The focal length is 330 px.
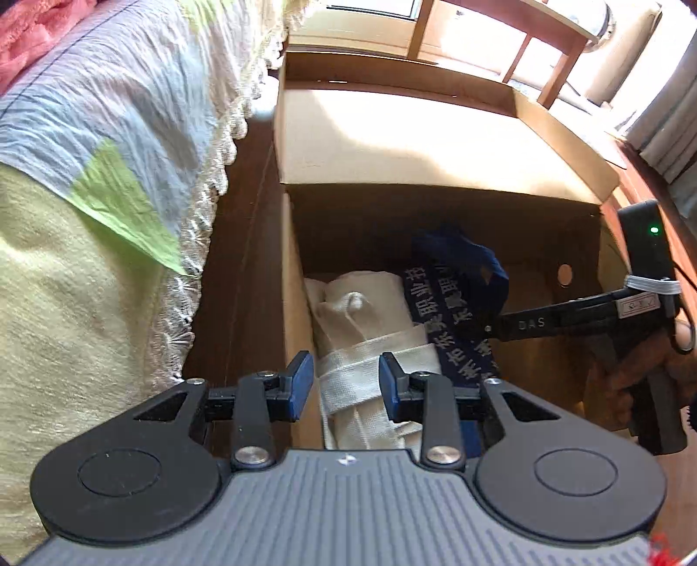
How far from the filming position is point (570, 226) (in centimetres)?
26.5

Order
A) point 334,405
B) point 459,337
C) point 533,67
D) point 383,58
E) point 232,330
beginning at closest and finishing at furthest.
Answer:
1. point 334,405
2. point 459,337
3. point 383,58
4. point 232,330
5. point 533,67

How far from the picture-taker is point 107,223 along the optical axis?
132mm

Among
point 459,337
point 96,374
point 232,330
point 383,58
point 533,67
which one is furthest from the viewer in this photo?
point 533,67

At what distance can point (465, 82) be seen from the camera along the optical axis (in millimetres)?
327

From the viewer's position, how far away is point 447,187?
20.5 cm

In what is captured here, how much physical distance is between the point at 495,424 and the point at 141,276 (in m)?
0.21

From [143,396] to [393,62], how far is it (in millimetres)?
401

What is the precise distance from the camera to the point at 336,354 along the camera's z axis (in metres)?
0.19

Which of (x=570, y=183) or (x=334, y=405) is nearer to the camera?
(x=334, y=405)

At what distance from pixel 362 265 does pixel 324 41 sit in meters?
0.97

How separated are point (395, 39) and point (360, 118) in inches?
36.26

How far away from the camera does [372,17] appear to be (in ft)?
2.59

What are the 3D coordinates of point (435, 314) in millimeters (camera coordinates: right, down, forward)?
(58, 21, 226)

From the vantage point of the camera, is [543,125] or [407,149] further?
[543,125]

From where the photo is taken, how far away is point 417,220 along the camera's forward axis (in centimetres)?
22.7

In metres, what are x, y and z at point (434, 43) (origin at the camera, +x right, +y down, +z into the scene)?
(0.278, -0.851, 0.869)

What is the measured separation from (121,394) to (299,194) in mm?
164

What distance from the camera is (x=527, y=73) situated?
93.2cm

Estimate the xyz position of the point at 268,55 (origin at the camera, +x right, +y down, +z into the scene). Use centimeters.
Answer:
(-14.3, -38.3, 42.1)

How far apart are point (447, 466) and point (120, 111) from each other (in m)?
0.22

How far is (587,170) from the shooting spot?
25.5 centimetres

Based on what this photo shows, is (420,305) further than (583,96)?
No
